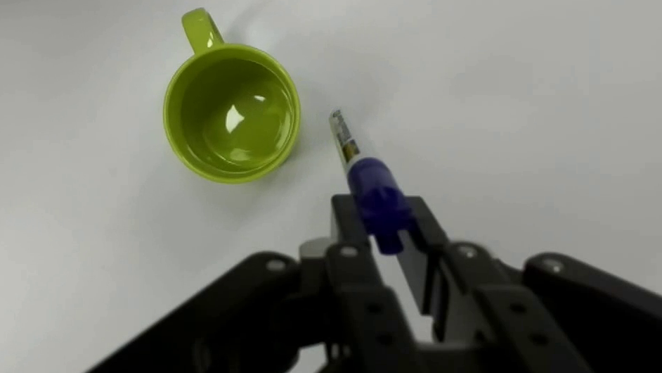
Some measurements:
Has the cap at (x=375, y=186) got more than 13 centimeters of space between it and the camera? Yes.
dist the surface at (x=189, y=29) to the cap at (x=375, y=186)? About 22.0 centimeters.
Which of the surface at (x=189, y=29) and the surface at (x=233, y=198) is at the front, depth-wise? The surface at (x=189, y=29).
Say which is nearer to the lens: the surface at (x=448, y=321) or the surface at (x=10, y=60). The surface at (x=448, y=321).
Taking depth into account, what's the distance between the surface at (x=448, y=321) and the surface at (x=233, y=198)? About 30.2 centimeters.
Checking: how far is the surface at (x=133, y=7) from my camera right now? About 39.6 centimeters.
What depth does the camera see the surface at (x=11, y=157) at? About 40.2 centimeters.
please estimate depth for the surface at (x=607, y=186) About 42.2 centimeters.
